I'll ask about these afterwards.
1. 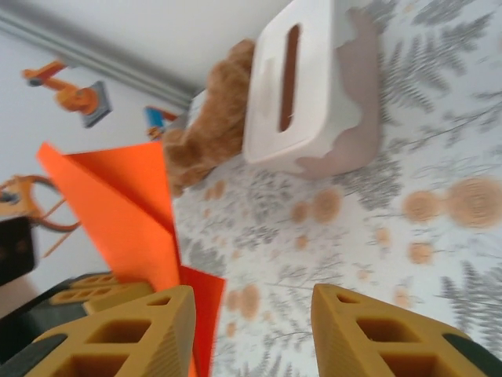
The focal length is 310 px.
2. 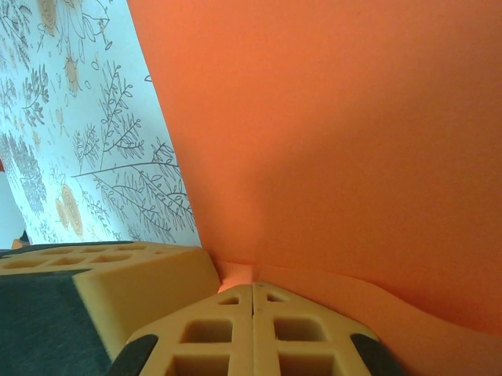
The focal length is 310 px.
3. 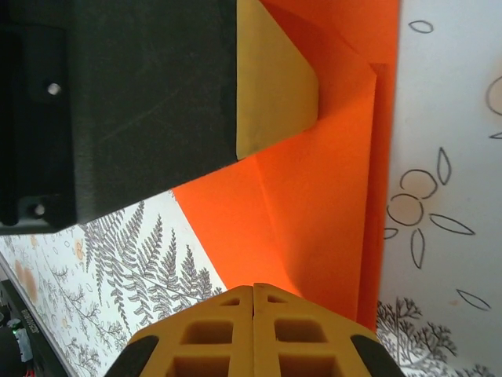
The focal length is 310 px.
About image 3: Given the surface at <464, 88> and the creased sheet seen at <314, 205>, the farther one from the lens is the creased sheet seen at <314, 205>.
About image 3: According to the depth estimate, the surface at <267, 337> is 6 centimetres from the camera.
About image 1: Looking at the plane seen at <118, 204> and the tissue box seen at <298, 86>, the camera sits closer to the plane.
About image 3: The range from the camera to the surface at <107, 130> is 6 centimetres.
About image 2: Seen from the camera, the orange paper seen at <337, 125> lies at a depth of 6 centimetres.
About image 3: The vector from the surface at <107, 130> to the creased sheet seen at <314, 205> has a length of 7 centimetres.
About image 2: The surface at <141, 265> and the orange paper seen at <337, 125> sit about 6 centimetres from each other.
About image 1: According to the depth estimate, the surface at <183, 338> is 8 centimetres from the camera.
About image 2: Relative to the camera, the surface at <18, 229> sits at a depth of 56 centimetres.
